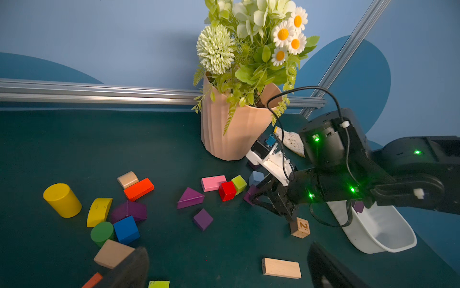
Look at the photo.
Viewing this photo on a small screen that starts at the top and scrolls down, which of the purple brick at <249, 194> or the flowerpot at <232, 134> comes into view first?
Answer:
The flowerpot
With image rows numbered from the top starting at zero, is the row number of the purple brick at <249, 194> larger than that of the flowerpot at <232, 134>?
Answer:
Yes
